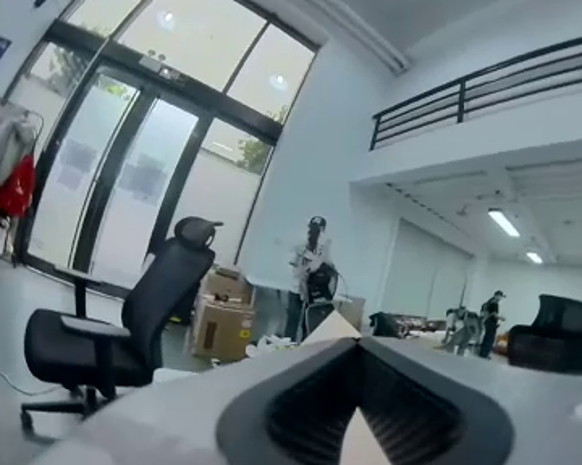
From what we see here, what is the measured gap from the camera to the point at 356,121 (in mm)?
3363

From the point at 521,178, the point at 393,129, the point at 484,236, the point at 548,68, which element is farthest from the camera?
the point at 484,236

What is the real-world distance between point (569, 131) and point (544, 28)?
1.700m

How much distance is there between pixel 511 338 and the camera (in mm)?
635

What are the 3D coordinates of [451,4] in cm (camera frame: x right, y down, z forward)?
(205.1, -323.5, 205.0)

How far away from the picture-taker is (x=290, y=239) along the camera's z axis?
3092mm

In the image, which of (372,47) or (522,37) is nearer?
(522,37)

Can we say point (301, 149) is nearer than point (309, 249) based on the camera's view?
No

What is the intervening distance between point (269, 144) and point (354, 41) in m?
2.245

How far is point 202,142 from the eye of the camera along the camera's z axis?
9.490 ft

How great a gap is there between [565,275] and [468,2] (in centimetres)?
543.1

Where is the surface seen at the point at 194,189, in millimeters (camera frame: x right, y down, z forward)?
(-1158, -495, 2890)

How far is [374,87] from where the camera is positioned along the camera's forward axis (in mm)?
3450

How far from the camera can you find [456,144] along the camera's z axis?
74.84 inches

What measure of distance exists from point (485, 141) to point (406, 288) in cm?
293.0

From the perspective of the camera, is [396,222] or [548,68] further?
[396,222]

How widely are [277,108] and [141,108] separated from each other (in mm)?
1721

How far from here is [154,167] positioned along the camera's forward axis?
105.74 inches

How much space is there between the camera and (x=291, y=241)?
10.175 ft

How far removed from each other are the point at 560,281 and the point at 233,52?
23.731 ft

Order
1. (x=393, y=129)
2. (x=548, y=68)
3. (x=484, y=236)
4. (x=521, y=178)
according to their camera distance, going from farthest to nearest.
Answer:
(x=484, y=236)
(x=393, y=129)
(x=521, y=178)
(x=548, y=68)

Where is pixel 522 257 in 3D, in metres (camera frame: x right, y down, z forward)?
(5.043, 0.666, 3.838)

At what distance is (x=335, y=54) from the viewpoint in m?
3.209
